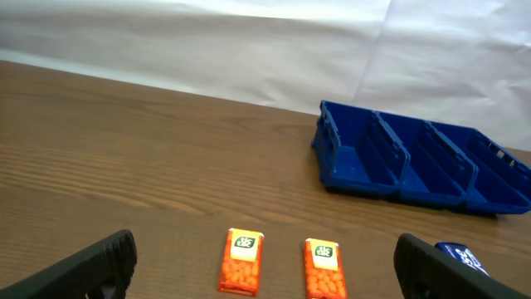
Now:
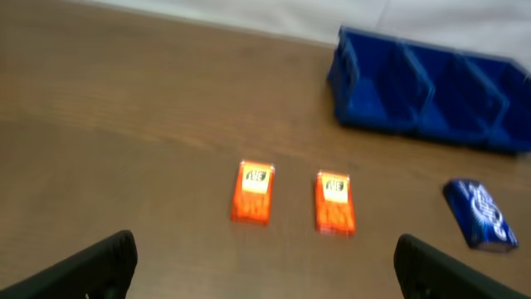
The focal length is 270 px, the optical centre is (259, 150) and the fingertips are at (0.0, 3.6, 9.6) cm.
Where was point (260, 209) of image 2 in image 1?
[249, 278]
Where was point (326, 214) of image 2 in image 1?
[316, 282]
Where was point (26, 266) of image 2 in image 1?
out of view
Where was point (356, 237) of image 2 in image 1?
out of view
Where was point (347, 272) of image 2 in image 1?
out of view
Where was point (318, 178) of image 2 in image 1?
[306, 244]
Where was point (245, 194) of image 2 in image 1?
[234, 262]
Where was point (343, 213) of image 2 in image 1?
[334, 281]
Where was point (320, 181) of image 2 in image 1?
[309, 247]
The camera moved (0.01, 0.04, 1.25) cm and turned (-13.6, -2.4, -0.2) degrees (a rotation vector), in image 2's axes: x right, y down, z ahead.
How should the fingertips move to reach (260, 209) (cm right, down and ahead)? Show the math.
Same point in image 1: (249, 278)
Lens distortion: small
With the camera's turn undone = (249, 278) rotated by (13.6, 2.4, 0.2) degrees = (260, 206)
Shift in y = 206 - 209 = -3 px, too small to triangulate
Depth by eye ≈ 26.1 cm
Right of the camera = (x - centre x) · depth / focal length = (260 - 259) · 26.1 / 270 = 0.1 cm
Down from the camera = (y - centre y) · depth / focal length = (209 - 150) · 26.1 / 270 = 5.7 cm
Offset = (right, down, depth) - fingertips = (0.1, 5.7, 26.1) - (0.0, 3.6, 9.6) = (0.1, 2.1, 16.5) cm
If I closed now, would that point be between the fingertips? no
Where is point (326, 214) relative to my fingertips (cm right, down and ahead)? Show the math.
Same point in image 1: (316, 282)
Lens distortion: small
With the camera's turn undone = (316, 282) rotated by (13.6, 2.4, 0.2) degrees = (323, 211)
Shift in x = 323 - 326 = -3 px, too small to triangulate
Depth by eye ≈ 26.8 cm
Right of the camera = (x - centre x) · depth / focal length = (326 - 259) · 26.8 / 270 = 6.7 cm
Down from the camera = (y - centre y) · depth / focal length = (214 - 150) · 26.8 / 270 = 6.4 cm
Offset = (right, down, depth) - fingertips = (6.7, 6.4, 26.8) - (0.0, 3.6, 9.6) = (6.7, 2.8, 17.2) cm
If I closed now, would that point be between the fingertips? no
